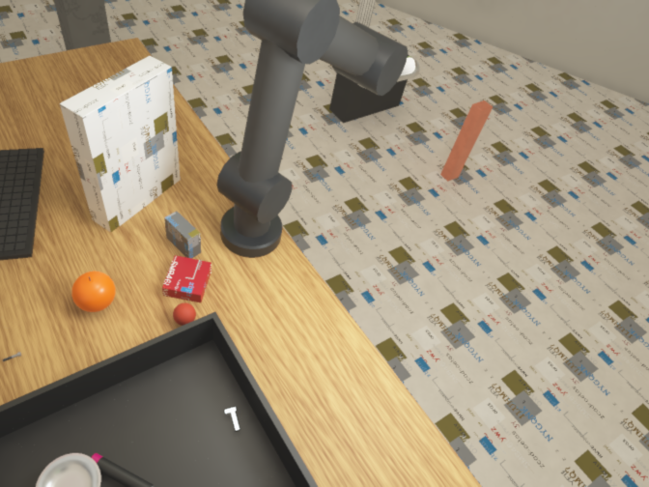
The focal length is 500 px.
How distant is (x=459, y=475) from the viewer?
2.586ft

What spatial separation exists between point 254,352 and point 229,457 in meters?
0.178

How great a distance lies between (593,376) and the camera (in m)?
1.836

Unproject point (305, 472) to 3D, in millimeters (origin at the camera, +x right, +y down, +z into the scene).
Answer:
(-26, 308, 678)

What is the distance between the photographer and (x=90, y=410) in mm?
747

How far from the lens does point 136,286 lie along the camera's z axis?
0.902 metres

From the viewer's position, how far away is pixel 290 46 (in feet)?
2.279

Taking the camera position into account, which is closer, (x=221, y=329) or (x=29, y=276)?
(x=221, y=329)

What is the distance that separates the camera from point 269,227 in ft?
3.279

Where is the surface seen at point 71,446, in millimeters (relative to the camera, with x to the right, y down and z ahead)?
(-368, 296, 710)

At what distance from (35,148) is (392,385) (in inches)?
35.20

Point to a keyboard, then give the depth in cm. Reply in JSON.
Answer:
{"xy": [1, 207], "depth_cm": 94.5}

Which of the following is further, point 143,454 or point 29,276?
point 29,276

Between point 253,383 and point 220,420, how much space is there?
9.1 cm

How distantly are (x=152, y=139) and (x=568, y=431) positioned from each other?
1558 mm

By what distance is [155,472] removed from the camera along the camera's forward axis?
0.709 meters

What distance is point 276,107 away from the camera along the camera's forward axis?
77.8 centimetres

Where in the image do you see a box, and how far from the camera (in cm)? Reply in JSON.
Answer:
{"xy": [183, 235], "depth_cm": 91.8}
